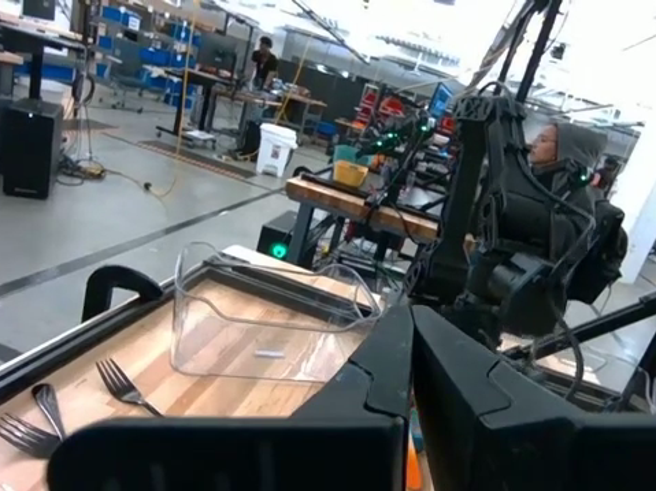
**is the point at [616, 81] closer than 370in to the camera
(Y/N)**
Y.

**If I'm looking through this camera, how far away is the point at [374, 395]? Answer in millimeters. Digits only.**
62

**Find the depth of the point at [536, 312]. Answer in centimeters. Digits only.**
44.0

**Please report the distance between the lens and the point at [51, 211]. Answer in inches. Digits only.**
125.3

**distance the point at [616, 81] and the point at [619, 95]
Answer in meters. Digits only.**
0.153

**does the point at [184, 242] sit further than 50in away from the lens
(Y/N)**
Y.

